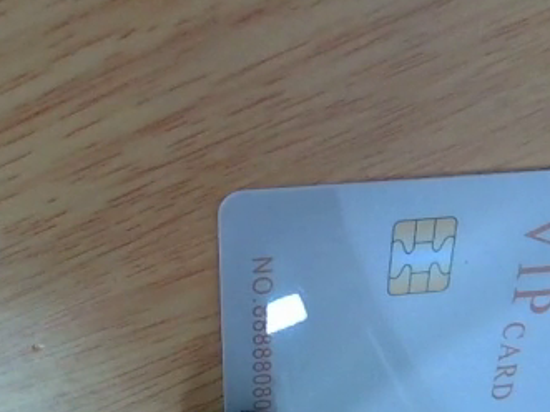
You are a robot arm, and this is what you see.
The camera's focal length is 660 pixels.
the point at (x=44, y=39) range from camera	7 centimetres
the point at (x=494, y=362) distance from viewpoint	10 centimetres
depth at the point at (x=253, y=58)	7 centimetres
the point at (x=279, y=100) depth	8 centimetres
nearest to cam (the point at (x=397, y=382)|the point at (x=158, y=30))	The point at (x=158, y=30)
